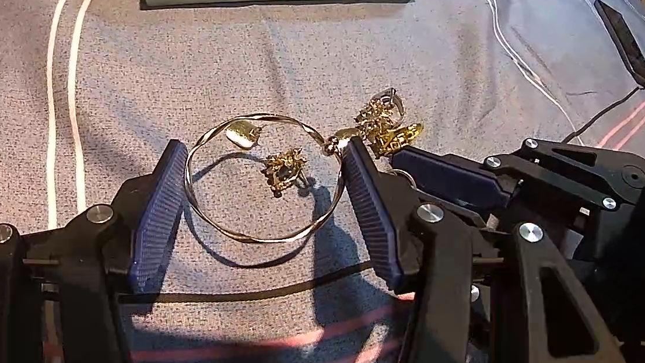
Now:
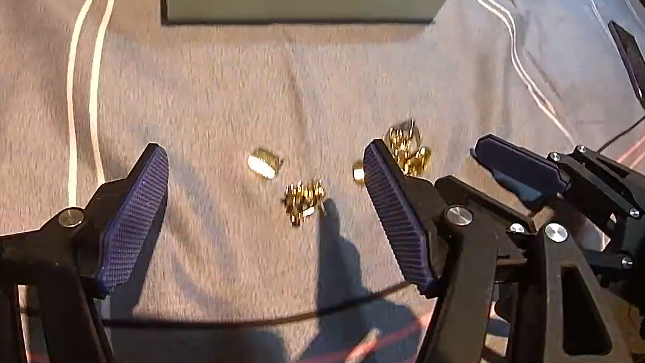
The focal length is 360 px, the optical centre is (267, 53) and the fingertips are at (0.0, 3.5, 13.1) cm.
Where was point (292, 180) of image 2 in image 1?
[271, 150]
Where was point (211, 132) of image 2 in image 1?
[189, 105]
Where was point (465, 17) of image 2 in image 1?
out of view
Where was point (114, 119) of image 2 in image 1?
[92, 94]
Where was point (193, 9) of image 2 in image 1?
out of view
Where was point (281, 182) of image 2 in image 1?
[261, 153]
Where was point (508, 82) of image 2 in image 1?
[493, 56]
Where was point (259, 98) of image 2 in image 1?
[237, 72]
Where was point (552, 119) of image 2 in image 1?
[541, 90]
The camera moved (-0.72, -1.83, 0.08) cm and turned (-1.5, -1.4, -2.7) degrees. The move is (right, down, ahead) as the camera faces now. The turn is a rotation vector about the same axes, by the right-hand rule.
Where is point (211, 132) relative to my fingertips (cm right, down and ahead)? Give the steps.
In image 1: (189, 105)
Lens distortion: small
With the camera's turn undone = (189, 105) rotated by (1.5, 1.4, 2.7) degrees = (196, 92)
Disparity in y = 92 − 132 = -40 px
Pixels from centre = 92 − 53 = 39 px
Depth = (focal length × move down − pixels from centre × move ahead) / disparity = (360 × (-1.83) − 39 × 0.08) / (-40) = (-658.8 − 3.12) / (-40) = -661.92 / (-40) = 16.5 cm
Right of the camera = (x − centre x) × depth / focal length = (211 − 267) × 16.5 / 360 = -2.6 cm
Down from the camera = (y − centre y) × depth / focal length = (132 − 53) × 16.5 / 360 = 3.6 cm
Offset = (right, down, depth) − fingertips = (-2.6, 3.6, 16.5) − (0.0, 3.5, 13.1) = (-2.6, 0.1, 3.4) cm
Between the fingers? no
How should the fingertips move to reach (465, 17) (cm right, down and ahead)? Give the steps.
In image 1: out of view, so can't triangulate
Depth by eye ≈ 26.0 cm
Right of the camera ≈ 16.1 cm
Down from the camera ≈ -2.9 cm
Offset = (right, down, depth) − fingertips = (16.1, -2.9, 26.0) − (0.0, 3.5, 13.1) = (16.1, -6.4, 12.9) cm
Between the fingers? no
